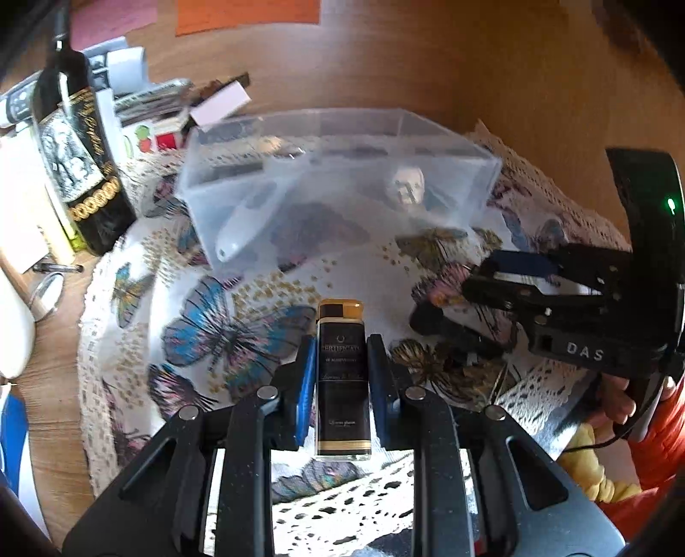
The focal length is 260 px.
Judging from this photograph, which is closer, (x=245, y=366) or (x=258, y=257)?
(x=245, y=366)

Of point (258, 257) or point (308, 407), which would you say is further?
point (258, 257)

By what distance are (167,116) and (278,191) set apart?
206 millimetres

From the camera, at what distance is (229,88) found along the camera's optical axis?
0.767ft

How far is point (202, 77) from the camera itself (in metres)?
0.249

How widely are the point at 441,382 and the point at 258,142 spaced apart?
310 millimetres

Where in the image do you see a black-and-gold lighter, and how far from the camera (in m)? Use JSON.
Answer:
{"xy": [343, 381], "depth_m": 0.108}

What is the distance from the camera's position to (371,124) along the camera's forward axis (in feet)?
0.930

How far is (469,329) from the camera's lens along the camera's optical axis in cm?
13.7

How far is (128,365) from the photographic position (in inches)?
4.30

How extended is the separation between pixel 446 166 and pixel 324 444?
0.192 metres

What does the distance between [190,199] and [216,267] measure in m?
0.055

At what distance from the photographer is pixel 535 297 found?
11.3cm

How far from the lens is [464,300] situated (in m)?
0.175

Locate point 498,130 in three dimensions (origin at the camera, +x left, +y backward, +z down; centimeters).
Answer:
(-28.9, -37.1, -27.2)

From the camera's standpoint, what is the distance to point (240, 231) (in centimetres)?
14.8

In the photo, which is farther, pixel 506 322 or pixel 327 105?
pixel 327 105

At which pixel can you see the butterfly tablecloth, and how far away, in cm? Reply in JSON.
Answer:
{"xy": [206, 330], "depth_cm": 14.1}

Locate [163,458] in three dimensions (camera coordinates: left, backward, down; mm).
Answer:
(49, -46, 49)

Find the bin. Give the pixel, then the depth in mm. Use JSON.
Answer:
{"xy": [338, 189], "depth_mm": 154}
